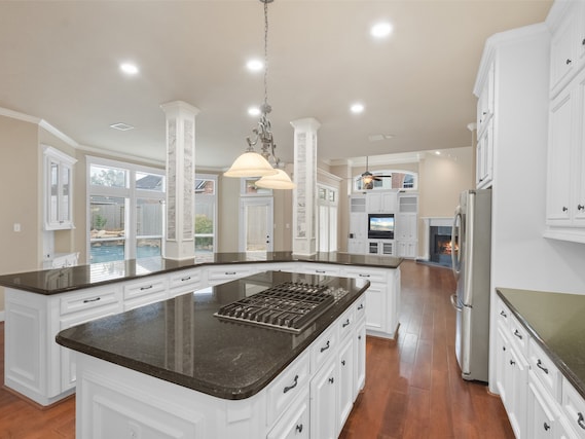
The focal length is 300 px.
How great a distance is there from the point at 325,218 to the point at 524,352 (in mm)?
7660

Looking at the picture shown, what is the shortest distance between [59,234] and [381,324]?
560 cm

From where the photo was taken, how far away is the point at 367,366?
2.95 metres

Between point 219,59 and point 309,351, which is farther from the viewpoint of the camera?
point 219,59

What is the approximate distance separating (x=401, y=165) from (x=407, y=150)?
14.8 feet

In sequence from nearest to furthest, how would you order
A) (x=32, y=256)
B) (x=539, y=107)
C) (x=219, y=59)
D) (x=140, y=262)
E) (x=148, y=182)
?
1. (x=539, y=107)
2. (x=219, y=59)
3. (x=140, y=262)
4. (x=32, y=256)
5. (x=148, y=182)

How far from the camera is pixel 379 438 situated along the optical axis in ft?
6.43

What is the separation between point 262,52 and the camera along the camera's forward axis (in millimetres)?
2618

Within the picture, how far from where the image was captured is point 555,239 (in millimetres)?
2111

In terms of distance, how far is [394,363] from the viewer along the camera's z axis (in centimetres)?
300

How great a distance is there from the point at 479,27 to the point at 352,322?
239cm

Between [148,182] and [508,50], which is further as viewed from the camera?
[148,182]

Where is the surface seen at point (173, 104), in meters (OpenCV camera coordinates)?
(-1.48, -1.43, 3.69)

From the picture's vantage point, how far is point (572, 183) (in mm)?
1818

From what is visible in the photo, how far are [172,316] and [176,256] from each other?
7.47 feet

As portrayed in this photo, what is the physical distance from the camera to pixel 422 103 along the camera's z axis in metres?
3.70

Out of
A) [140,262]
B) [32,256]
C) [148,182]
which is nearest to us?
[140,262]

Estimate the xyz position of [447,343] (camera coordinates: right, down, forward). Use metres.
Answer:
(1.79, 1.44, 3.45)

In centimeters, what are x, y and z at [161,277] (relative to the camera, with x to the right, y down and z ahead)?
(-135, 60, 307)

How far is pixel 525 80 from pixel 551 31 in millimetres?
345

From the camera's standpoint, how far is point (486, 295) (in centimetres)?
255

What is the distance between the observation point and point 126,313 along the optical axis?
1.58 meters
